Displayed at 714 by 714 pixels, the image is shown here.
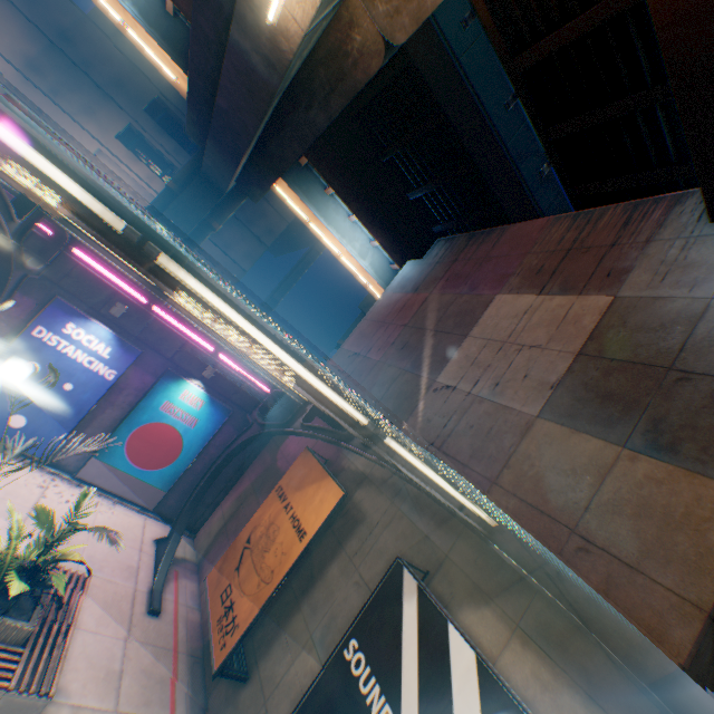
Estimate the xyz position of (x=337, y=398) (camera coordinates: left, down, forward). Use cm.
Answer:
(17, 36, 304)

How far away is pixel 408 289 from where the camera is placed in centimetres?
1382

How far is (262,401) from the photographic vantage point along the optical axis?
12750mm

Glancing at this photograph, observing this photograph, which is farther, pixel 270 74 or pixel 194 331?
pixel 194 331

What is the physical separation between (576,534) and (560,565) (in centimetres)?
184

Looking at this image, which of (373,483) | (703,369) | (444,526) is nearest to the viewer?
(703,369)

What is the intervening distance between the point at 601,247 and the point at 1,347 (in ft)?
52.1

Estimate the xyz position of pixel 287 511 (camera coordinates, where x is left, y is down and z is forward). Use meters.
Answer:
(1.72, 3.80, 8.78)

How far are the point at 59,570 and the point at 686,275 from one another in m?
13.7

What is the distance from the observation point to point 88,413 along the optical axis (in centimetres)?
1106

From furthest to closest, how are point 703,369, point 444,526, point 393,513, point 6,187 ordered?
point 6,187, point 393,513, point 444,526, point 703,369

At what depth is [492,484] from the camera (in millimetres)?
6496

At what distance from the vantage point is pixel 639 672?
2.94m

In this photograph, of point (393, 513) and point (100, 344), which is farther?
point (100, 344)

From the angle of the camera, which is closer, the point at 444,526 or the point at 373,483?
the point at 444,526

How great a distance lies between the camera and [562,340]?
740 centimetres

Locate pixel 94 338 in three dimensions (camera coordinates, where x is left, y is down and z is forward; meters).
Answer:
(7.93, -0.56, 10.77)

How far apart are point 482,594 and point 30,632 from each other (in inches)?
295

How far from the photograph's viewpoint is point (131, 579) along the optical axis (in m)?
9.52

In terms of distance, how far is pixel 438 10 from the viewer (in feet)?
31.4

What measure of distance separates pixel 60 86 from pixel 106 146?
4.13 metres

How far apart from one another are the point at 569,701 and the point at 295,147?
573 inches

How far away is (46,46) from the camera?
24047 millimetres
